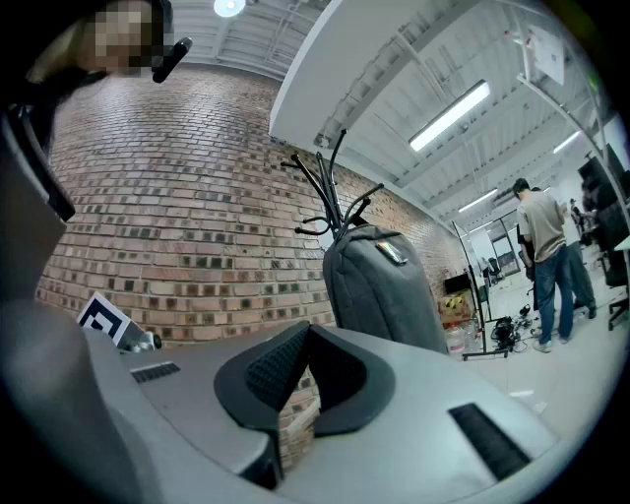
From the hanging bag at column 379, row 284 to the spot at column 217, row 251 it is 66.6cm.
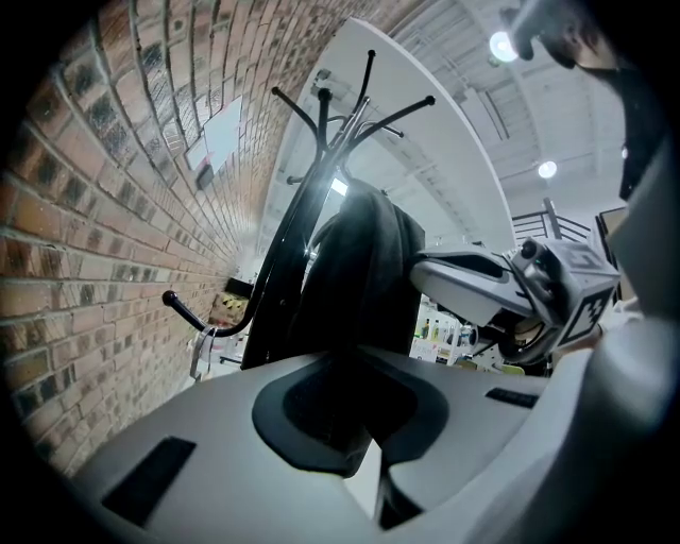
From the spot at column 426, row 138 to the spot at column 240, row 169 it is 172.4cm.
